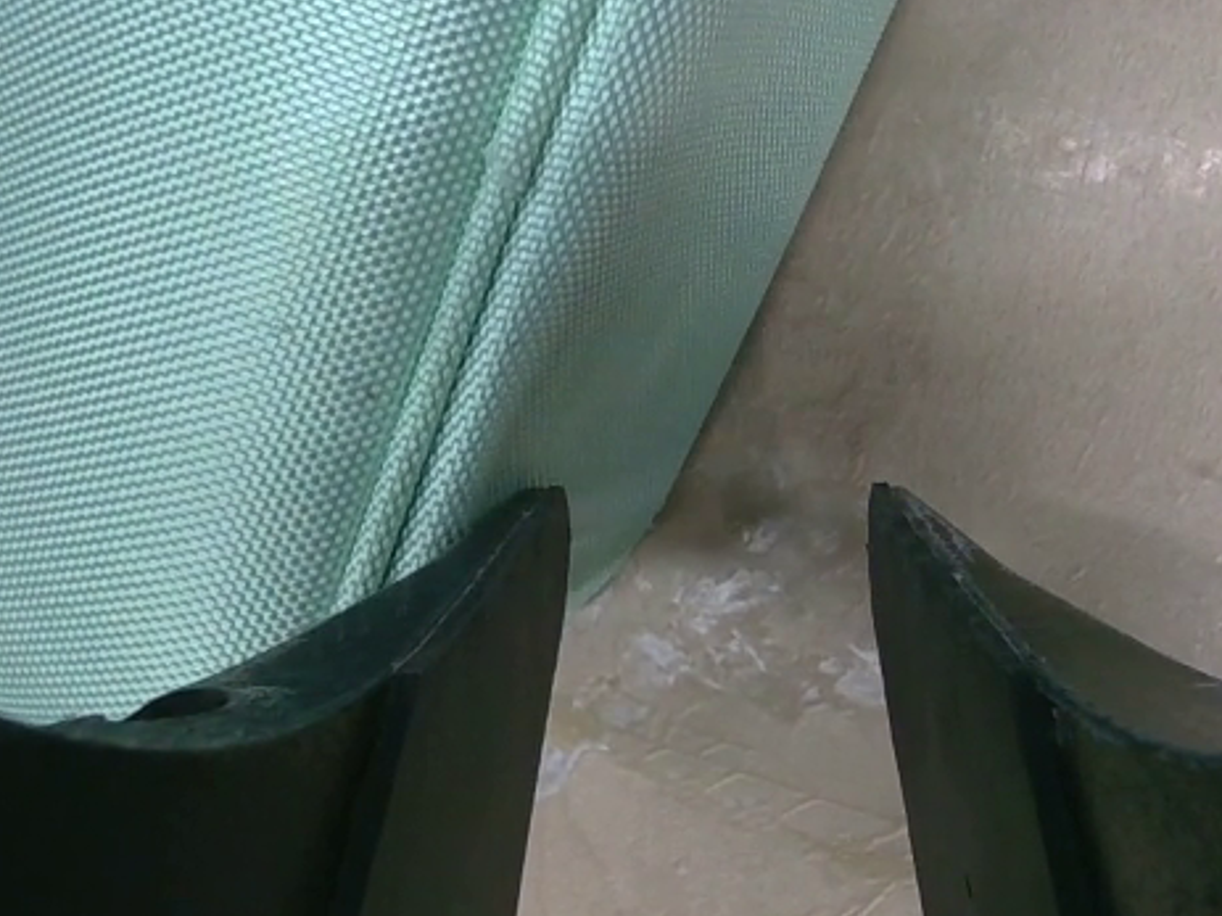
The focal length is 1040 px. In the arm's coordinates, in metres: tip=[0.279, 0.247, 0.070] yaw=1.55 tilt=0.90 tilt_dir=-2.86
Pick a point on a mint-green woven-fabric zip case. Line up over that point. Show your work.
Mint-green woven-fabric zip case: pixel (349, 106)
Going straight down, the gripper lands at: (811, 472)
Error right in the image ≈ -0.023 m
Error up in the image ≈ 0.050 m
Image right, in the arm's axes = (cos(yaw), sin(yaw)) = (cos(1.55), sin(1.55)) = (0.021, 1.000)
Image up, in the arm's axes = (-sin(yaw), cos(yaw)) = (-1.000, 0.021)
Move = error right × image right + error up × image up = -0.023 × (0.021, 1.000) + 0.050 × (-1.000, 0.021) = (-0.050, -0.022) m
Target = tip + move = (0.279, 0.247) + (-0.050, -0.022) = (0.229, 0.225) m
Distance to move = √((-0.050)² + (-0.022)²) = 0.055 m
Lined up already (within 0.02 m)? 0.055 ≥ 0.02, so no
